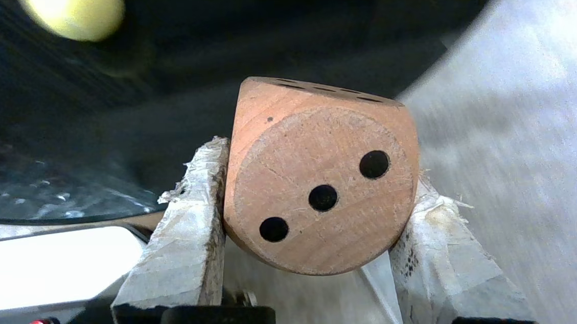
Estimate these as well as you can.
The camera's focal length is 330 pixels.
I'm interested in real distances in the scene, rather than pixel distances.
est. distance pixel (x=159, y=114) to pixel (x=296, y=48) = 5.0 inches
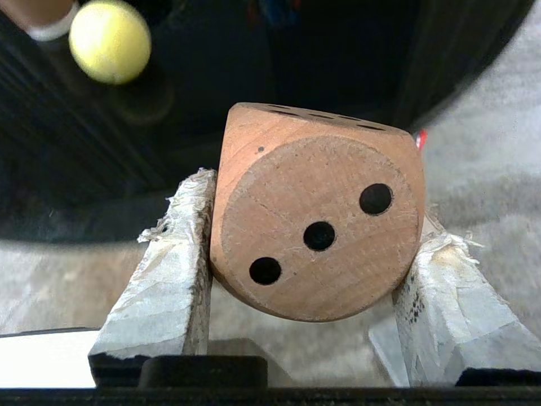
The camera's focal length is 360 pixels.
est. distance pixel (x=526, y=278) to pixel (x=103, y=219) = 26.6 inches
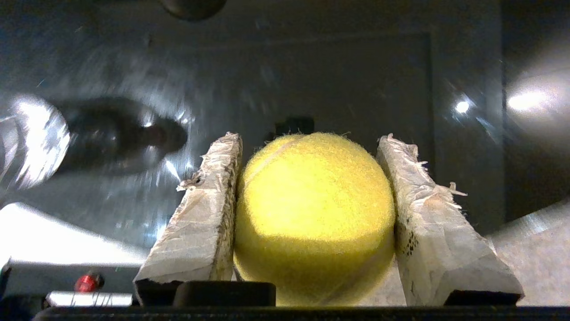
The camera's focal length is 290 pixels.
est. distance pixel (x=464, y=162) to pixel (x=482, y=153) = 0.8 inches
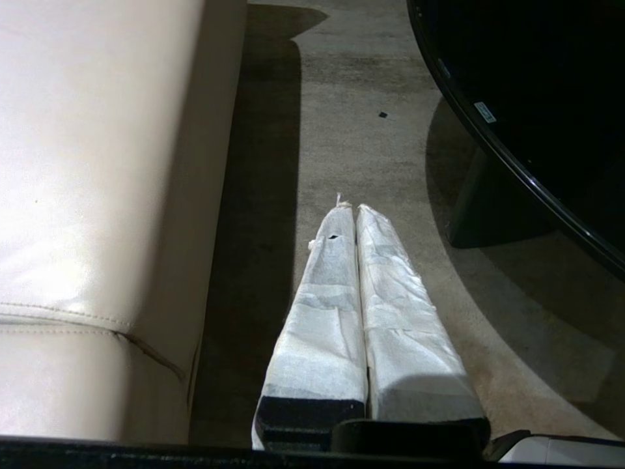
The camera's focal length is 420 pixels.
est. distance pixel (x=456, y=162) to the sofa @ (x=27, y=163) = 31.7 inches
